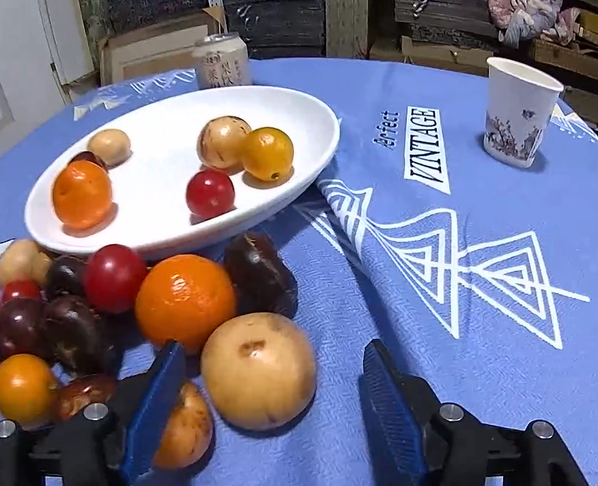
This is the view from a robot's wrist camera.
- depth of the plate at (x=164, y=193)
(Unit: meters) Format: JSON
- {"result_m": 0.24}
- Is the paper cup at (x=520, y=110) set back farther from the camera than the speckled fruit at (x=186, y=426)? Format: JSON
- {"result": true}
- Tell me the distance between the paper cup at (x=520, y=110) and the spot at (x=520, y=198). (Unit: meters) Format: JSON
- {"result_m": 0.07}
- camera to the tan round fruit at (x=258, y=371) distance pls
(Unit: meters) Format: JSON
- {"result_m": 0.11}
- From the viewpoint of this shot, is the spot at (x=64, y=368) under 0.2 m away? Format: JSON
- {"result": true}
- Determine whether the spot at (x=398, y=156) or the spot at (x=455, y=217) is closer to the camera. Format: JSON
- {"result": "spot at (x=455, y=217)"}
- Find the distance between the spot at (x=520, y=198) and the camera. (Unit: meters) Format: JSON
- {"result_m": 0.22}
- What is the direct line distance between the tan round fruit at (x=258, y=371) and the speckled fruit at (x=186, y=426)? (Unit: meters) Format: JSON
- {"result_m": 0.03}
